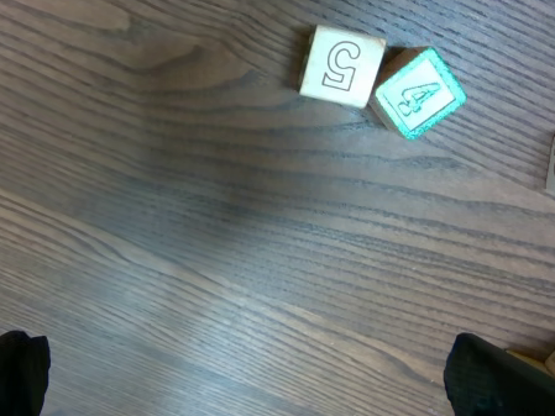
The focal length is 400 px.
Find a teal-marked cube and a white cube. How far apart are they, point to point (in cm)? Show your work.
Teal-marked cube: pixel (418, 95), depth ≈ 17.4 cm
White cube: pixel (346, 52), depth ≈ 17.2 cm
Difference across the image ≈ 3.7 cm
Depth difference = 17.4 − 17.2 = 0.2 cm
Total distance = √(difference across the image² + depth difference²) = √(3.7² + 0.2²) = 3.7 cm
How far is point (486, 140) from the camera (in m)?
0.21
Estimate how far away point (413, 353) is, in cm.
25.7
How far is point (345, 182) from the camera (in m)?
0.22
